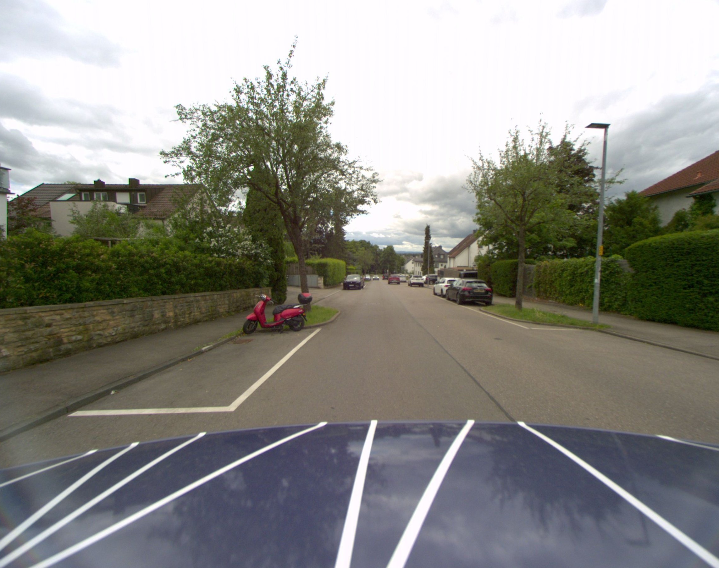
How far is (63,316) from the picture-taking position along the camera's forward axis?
18.0 ft

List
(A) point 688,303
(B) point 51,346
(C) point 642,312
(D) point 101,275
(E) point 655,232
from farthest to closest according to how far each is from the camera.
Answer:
1. (E) point 655,232
2. (C) point 642,312
3. (A) point 688,303
4. (D) point 101,275
5. (B) point 51,346

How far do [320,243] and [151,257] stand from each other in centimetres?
6038

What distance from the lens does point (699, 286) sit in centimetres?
717

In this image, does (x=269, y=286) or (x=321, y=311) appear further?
(x=269, y=286)

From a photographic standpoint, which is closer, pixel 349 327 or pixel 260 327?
pixel 260 327

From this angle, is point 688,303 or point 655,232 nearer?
point 688,303

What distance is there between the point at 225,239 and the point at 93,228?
21.2ft

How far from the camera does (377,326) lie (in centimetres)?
955

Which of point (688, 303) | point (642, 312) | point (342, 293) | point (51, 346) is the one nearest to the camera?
point (51, 346)

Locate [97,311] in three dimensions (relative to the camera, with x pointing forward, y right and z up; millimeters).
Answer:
(6154, -5312, -541)

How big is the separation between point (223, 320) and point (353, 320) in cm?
470

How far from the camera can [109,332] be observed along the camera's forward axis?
20.8 ft

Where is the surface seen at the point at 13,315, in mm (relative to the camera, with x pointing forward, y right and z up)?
(5192, -5817, -528)

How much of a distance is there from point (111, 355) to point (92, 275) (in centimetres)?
167

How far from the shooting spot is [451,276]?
117 feet

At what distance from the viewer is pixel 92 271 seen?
608 centimetres

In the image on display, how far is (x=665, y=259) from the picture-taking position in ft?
26.1

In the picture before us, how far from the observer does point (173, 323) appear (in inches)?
325

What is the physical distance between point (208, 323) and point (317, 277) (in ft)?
65.9

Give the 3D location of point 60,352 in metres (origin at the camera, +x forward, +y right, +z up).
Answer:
(5.45, -5.31, -1.21)

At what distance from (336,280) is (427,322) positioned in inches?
961

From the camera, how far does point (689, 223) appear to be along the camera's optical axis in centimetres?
1435
